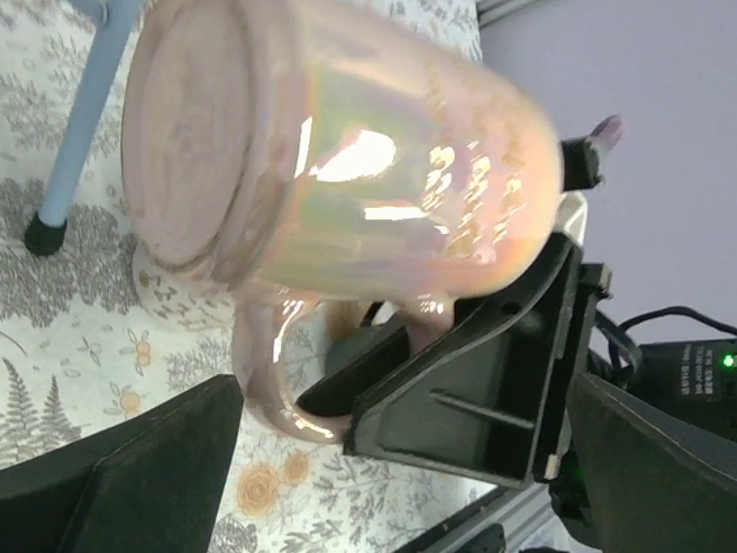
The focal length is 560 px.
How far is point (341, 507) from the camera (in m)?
0.515
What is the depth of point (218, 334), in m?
0.434
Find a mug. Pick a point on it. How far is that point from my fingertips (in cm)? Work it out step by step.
Where the fingertips would meet: at (407, 379), depth ~ 14.9 cm
Mug: at (341, 164), depth ~ 12.4 cm
Forward = object depth - fingertip depth = 12.4 - 14.9 = -2.5 cm
Right of the fingertips ~ -1.4 cm
Down from the fingertips ~ -5.1 cm
Total distance = sqrt(forward**2 + right**2 + down**2) = sqrt((-2.5)**2 + (-1.4)**2 + (-5.1)**2) = 5.8 cm
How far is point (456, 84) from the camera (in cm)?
15.1
